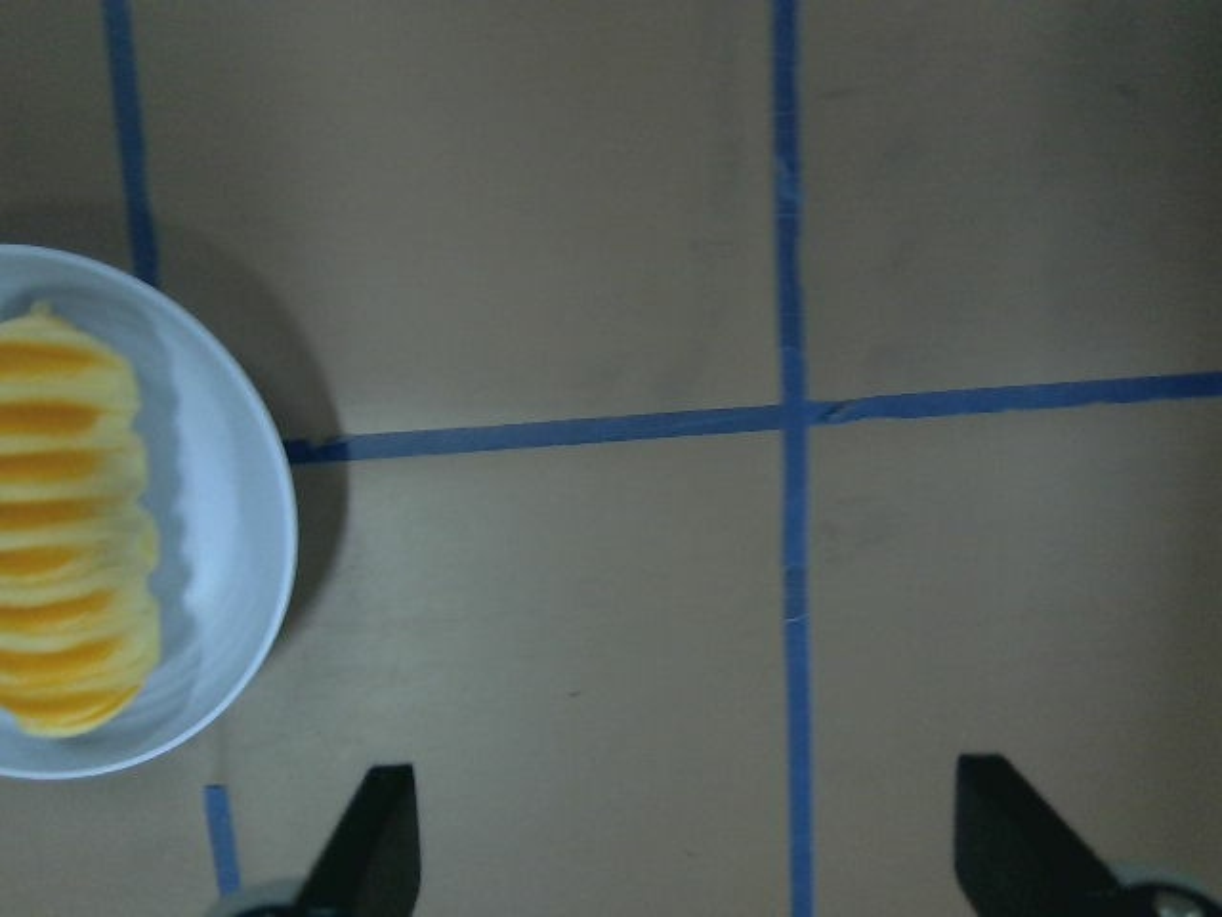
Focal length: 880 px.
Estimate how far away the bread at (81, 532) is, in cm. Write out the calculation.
Real size: about 14.5 cm
Endpoints: (81, 331), (81, 732)
Size in the image = 732 - 331 = 401 px
Depth = focal length * real size / size in the image = 880 * 14.5 / 401 = 31.8 cm
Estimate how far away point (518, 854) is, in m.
0.380
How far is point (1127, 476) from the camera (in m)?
0.360
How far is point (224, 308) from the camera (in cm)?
33.9
